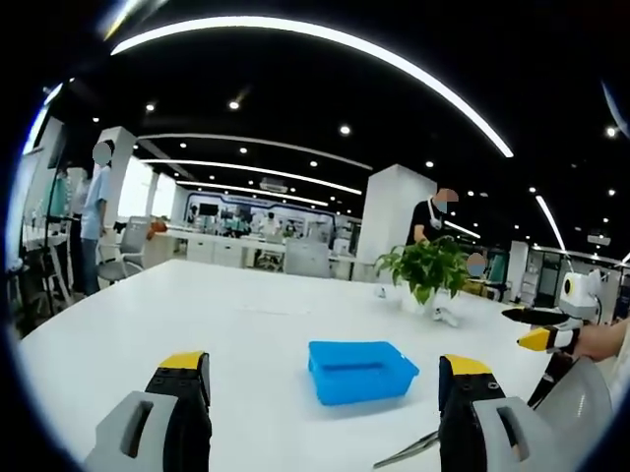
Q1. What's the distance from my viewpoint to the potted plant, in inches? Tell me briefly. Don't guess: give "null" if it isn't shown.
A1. 27 inches from the camera.

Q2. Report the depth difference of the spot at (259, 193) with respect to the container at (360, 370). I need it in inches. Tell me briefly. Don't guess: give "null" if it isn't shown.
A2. by 184 inches

